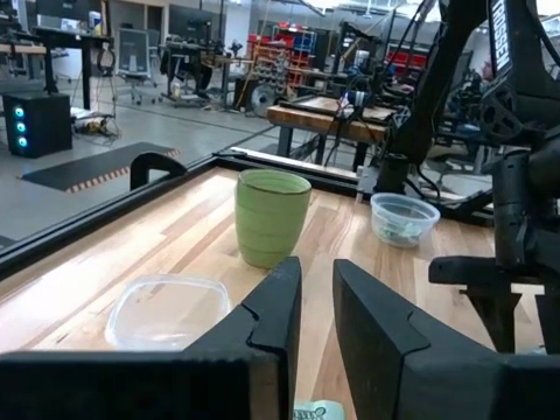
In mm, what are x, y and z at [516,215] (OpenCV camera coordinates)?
(219, 5, 344)

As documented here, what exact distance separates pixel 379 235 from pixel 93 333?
43.7 centimetres

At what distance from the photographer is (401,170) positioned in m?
0.717

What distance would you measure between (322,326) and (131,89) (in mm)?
5520

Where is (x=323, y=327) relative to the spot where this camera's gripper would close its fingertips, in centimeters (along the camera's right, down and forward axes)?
(3.4, 10.4, 28.7)

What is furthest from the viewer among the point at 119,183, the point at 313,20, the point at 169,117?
the point at 169,117

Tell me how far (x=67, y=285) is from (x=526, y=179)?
0.475 m

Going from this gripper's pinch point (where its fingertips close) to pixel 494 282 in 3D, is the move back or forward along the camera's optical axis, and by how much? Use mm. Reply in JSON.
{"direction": "forward", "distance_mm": 239}

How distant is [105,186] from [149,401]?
3294 mm

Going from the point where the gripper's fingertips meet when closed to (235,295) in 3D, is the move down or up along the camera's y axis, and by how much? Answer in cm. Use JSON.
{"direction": "down", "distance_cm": 7.7}

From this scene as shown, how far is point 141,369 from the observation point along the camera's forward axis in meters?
0.035

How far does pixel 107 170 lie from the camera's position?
332.3 cm

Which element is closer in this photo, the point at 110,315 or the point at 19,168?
the point at 110,315

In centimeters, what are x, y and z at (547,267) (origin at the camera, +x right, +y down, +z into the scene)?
(23.1, 5.0, 31.9)

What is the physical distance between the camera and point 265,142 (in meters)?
4.042

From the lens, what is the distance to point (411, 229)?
1.892ft

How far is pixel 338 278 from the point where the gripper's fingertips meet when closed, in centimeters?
1.5

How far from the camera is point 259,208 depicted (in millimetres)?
450

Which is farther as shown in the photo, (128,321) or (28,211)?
(28,211)

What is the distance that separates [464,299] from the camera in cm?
48.4

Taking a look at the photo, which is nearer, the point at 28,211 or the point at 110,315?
the point at 110,315

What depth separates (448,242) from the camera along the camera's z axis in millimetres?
642

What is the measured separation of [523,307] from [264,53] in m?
4.550

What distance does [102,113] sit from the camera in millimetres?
4285

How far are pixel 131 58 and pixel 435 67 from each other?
5000mm

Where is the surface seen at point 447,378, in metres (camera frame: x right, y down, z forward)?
(0.020, 0.021, 0.045)

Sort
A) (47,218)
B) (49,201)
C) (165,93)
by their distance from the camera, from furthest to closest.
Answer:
(165,93) → (49,201) → (47,218)
